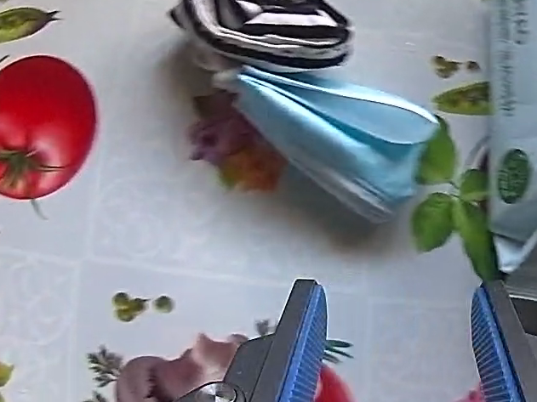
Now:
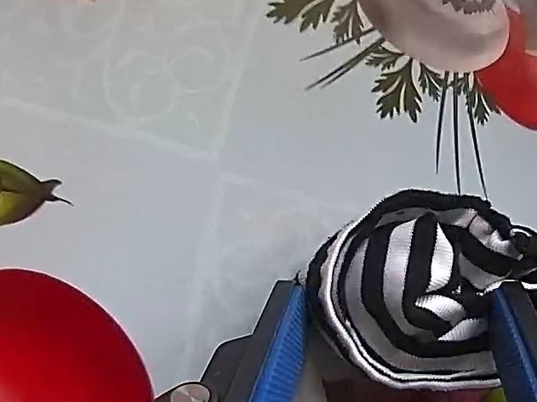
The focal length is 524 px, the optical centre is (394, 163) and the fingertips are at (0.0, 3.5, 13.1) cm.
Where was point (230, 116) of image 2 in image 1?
out of view
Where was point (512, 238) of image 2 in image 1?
out of view
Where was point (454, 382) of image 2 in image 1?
[256, 43]
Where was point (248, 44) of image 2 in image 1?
out of view
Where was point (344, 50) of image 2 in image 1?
out of view
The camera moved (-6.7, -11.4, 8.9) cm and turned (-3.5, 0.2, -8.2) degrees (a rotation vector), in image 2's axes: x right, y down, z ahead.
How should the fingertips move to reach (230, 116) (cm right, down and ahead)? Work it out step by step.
In image 1: out of view, so can't triangulate
Estimated depth ≈ 13.2 cm
Right of the camera ≈ -4.3 cm
Down from the camera ≈ -1.2 cm
From the fingertips = (right, down, depth) - fingertips = (-4.3, -1.2, 13.2) - (0.0, 3.5, 13.1) = (-4.3, -4.7, 0.1) cm
Between the fingers? no
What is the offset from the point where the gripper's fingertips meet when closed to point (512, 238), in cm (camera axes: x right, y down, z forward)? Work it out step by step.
In image 1: out of view, so can't triangulate
Estimated depth ≈ 12.4 cm
Right of the camera = (x - centre x) × depth / focal length = (512 - 394) × 12.4 / 524 = 2.8 cm
Down from the camera = (y - centre y) × depth / focal length = (238 - 163) × 12.4 / 524 = 1.8 cm
From the fingertips = (right, down, depth) - fingertips = (2.8, 1.8, 12.4) - (0.0, 3.5, 13.1) = (2.8, -1.7, -0.7) cm
Between the fingers? maybe
